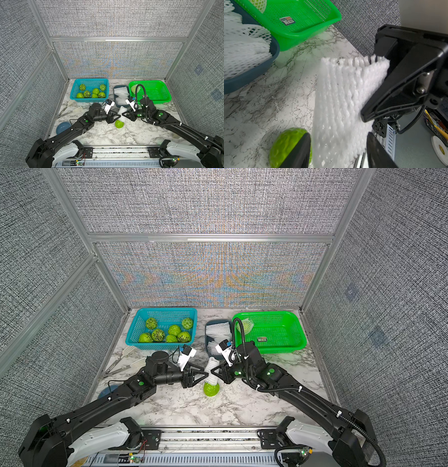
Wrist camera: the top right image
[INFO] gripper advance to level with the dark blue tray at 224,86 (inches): 4
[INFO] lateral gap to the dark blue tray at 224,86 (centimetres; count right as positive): -18
